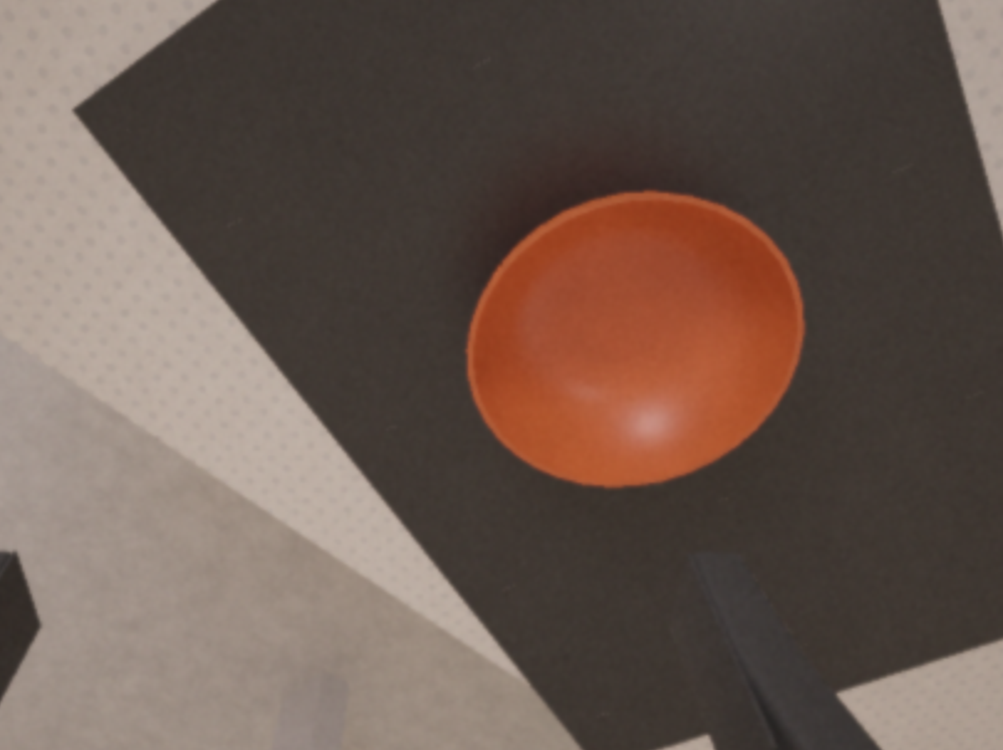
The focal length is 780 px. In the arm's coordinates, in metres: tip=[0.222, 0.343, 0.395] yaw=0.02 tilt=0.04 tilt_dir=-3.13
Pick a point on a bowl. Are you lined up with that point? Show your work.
Bowl: pixel (635, 340)
Where the gripper would land: (419, 134)
Gap right in the image ≈ 0.135 m
Gap up in the image ≈ -0.123 m
Image right, in the arm's axes = (cos(yaw), sin(yaw)) = (cos(0.02), sin(0.02)) = (1.000, 0.020)
Image up, in the arm's axes = (-sin(yaw), cos(yaw)) = (-0.020, 1.000)
Move = gap right × image right + gap up × image up = 0.135 × (1.000, 0.020) + (-0.123) × (-0.020, 1.000) = (0.137, -0.120) m
Target = tip + move = (0.222, 0.343) + (0.137, -0.120) = (0.359, 0.223) m
Length of the move = √(0.137² + (-0.120)²) = 0.182 m
Lined up (within 0.02 m)? 0.182 ≥ 0.02, so no
